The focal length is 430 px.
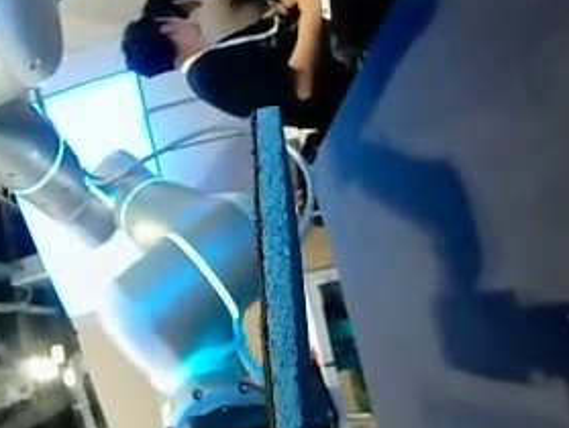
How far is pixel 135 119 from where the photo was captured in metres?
1.67

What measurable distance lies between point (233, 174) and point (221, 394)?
1.94 m

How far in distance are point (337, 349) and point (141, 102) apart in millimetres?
1312

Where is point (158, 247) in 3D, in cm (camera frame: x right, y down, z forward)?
(-10.8, 2.6, 35.8)

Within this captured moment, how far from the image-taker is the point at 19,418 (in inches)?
173.37

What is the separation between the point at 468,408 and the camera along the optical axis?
47.7 centimetres

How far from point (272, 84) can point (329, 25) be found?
25.4 centimetres

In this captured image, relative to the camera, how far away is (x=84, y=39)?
2.28 meters

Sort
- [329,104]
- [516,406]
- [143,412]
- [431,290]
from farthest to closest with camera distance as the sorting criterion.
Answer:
[143,412]
[329,104]
[431,290]
[516,406]

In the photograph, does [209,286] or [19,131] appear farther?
[19,131]

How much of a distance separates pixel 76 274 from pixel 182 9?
1348 mm

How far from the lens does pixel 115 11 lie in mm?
2377

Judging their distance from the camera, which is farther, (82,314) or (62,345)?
(62,345)

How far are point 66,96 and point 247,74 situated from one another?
79.2 centimetres

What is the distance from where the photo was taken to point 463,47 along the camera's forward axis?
37.8cm

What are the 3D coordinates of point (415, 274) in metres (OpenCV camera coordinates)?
(0.186, 0.082, 0.591)

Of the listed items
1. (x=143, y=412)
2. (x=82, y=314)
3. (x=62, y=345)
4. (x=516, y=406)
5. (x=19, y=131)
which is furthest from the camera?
(x=62, y=345)

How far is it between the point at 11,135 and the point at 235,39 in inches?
44.69

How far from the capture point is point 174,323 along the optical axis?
32.7cm

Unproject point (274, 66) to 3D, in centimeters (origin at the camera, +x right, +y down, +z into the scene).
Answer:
(-3.6, -46.6, 129.8)

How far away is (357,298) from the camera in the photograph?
2.882 feet

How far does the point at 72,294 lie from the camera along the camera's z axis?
1.88 m

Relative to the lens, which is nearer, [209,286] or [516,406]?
[209,286]
